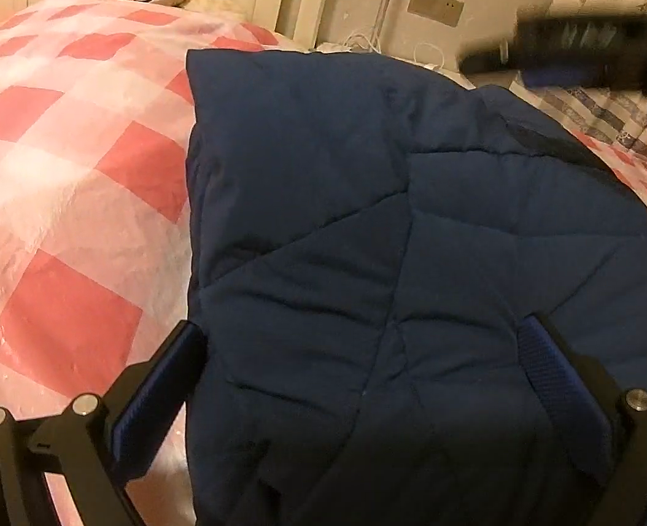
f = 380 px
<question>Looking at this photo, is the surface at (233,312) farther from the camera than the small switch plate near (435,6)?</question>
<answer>No.</answer>
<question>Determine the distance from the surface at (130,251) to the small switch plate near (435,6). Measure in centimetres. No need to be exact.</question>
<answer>Going straight from the surface at (130,251) to the small switch plate near (435,6) covers 120 cm.</answer>
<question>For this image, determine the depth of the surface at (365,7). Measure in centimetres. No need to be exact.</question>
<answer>From where the picture was taken, the surface at (365,7) is about 96 cm away.</answer>
